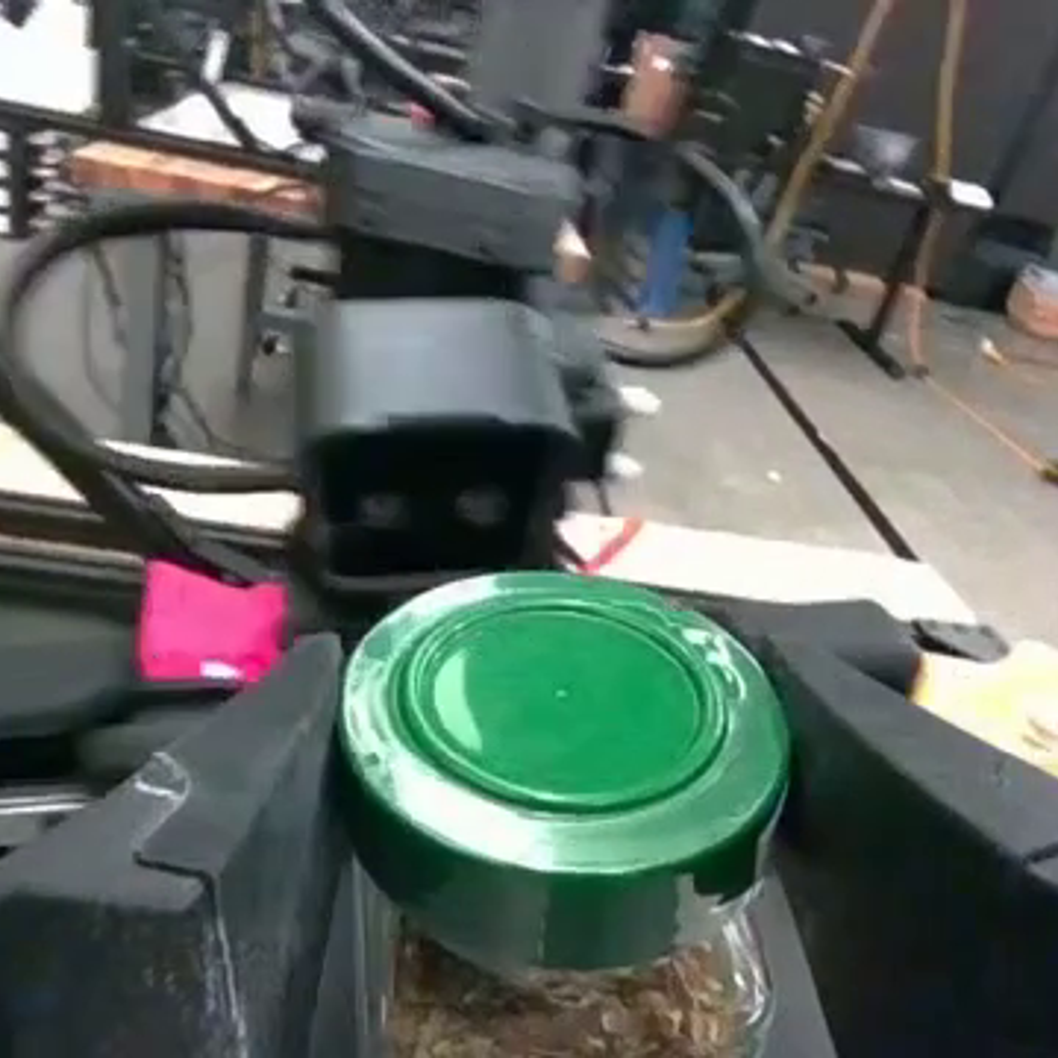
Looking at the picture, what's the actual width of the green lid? 1.5 inches
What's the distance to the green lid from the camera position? 3.4 inches
